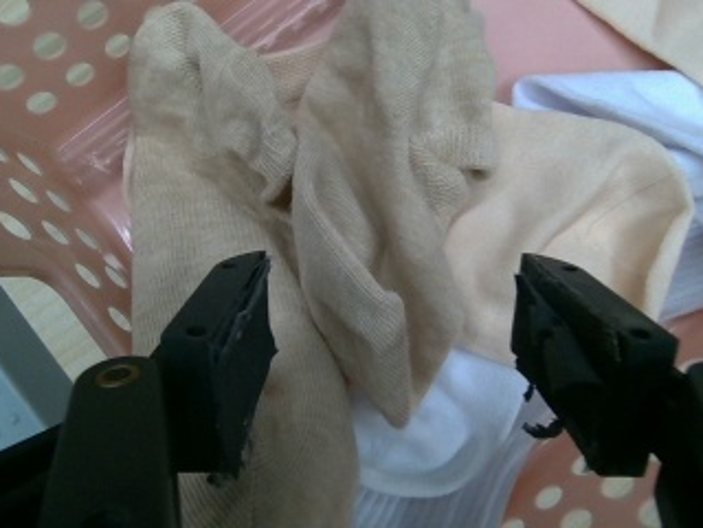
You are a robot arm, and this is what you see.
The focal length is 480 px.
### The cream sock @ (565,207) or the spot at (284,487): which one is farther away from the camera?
cream sock @ (565,207)

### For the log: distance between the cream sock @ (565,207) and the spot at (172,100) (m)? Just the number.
0.12

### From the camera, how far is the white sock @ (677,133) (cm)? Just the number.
14

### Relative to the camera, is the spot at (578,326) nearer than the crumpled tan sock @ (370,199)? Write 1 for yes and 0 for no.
1

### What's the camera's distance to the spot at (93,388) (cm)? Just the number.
6

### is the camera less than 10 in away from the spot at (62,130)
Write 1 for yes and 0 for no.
1

